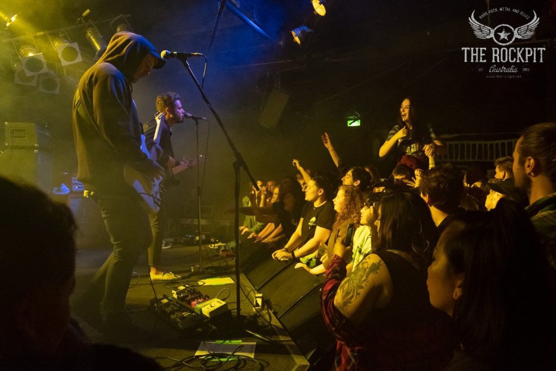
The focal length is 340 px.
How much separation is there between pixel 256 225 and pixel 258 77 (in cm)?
327

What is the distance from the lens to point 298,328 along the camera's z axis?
2496 millimetres

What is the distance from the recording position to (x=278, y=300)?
3.07m

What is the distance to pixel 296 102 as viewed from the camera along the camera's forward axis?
24.8ft

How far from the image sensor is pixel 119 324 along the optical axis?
244 cm

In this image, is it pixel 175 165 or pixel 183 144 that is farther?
pixel 183 144

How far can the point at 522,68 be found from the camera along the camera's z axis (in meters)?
5.32

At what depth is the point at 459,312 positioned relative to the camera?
1068 mm

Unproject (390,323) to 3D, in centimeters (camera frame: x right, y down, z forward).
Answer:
(51, 62, 152)

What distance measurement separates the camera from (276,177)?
8656 mm

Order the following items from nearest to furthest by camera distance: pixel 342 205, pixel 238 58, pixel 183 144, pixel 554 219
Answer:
1. pixel 554 219
2. pixel 342 205
3. pixel 238 58
4. pixel 183 144

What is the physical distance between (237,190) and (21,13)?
216 inches

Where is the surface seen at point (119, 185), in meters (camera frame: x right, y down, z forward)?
(-1.12, 0.00, 2.38)

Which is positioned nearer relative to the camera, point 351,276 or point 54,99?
point 351,276

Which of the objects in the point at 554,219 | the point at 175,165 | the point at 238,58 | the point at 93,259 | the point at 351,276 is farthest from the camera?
the point at 238,58

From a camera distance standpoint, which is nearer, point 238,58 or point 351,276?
point 351,276

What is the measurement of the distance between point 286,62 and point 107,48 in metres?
4.07

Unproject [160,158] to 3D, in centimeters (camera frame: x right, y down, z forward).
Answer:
(-126, -29, 365)

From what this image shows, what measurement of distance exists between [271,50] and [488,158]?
14.9 feet

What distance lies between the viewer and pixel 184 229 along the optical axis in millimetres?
8148

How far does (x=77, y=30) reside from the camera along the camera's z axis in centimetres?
585

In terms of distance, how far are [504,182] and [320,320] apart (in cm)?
157

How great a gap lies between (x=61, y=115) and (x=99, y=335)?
22.8 ft
